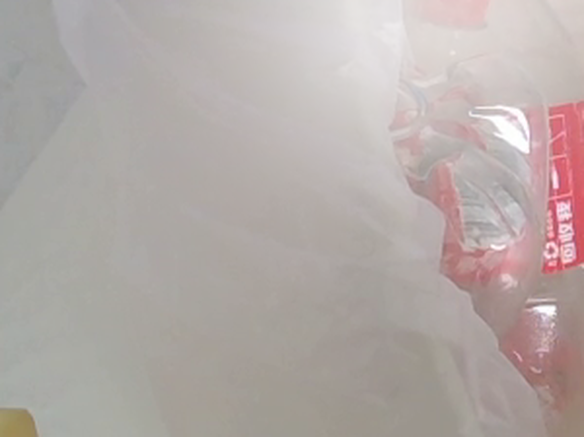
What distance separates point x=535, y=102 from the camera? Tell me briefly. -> About 20.5 cm from the camera.
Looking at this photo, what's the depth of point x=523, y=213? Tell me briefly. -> Somewhere near 19.5 cm.
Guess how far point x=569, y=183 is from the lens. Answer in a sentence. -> It's roughly 20.7 cm from the lens.
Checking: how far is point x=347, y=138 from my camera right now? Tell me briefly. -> 9.2 cm, roughly.
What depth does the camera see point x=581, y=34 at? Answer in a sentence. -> Point x=581, y=34 sits about 28.2 cm away.
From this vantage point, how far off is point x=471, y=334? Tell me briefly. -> Approximately 8.7 cm.
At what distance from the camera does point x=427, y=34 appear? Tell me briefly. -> Somewhere near 21.5 cm.
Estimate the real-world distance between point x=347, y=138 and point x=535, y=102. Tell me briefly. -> About 13.0 cm.
